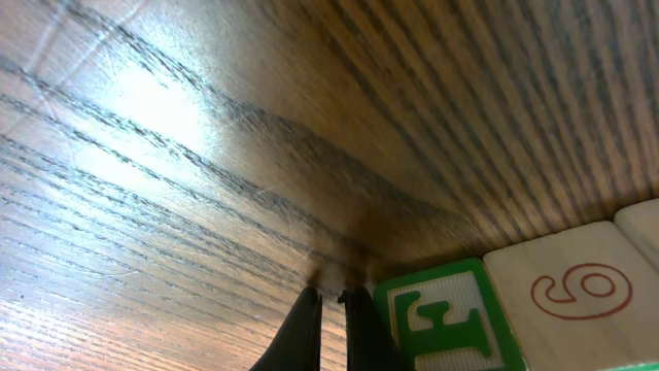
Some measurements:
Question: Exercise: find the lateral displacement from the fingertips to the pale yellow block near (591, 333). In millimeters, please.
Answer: 53 mm right

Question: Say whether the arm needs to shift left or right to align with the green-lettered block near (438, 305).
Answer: right

